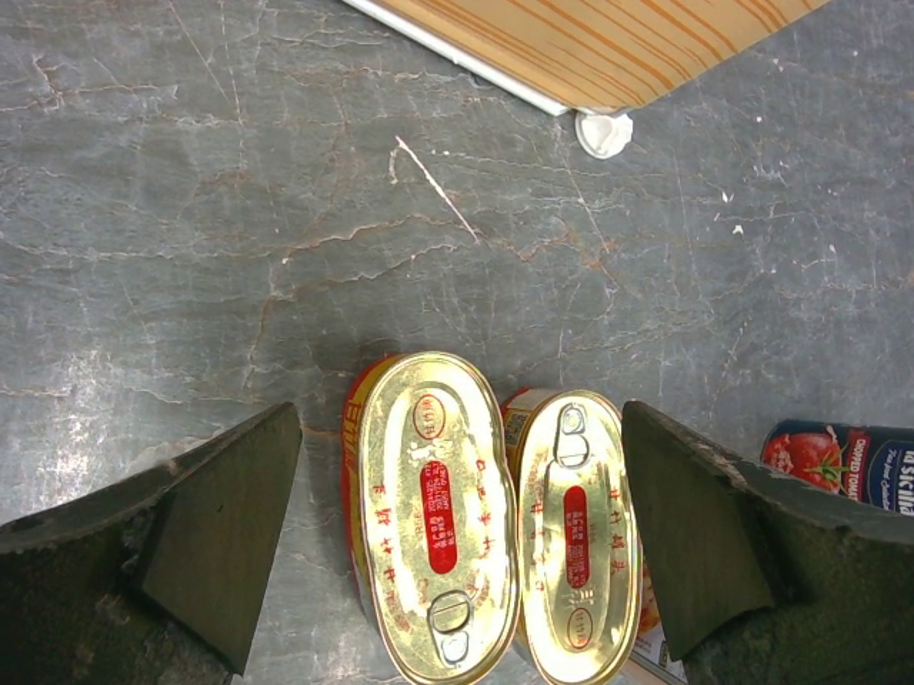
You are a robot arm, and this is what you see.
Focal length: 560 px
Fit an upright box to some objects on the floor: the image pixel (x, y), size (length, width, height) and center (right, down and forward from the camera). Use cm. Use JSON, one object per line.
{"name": "white plastic cap", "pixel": [603, 136], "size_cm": [3.5, 2.3, 1.6], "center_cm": [8.8, -12.4, 33.1]}

